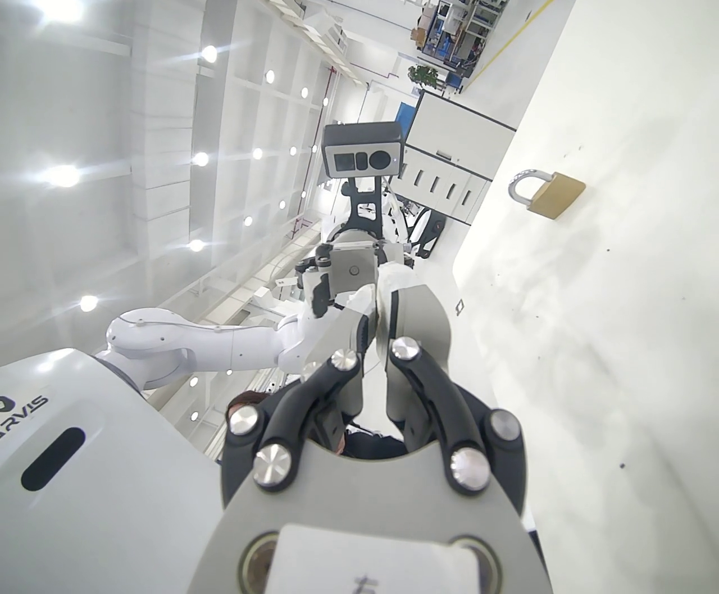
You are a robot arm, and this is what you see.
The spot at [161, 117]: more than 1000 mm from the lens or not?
Yes.

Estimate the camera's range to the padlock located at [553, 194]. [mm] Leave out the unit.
264

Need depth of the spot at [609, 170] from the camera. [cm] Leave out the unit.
22.5

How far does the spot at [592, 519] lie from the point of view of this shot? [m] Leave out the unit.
0.144

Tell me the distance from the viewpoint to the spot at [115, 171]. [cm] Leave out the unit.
278.0

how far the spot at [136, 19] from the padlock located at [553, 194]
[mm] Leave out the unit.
4028

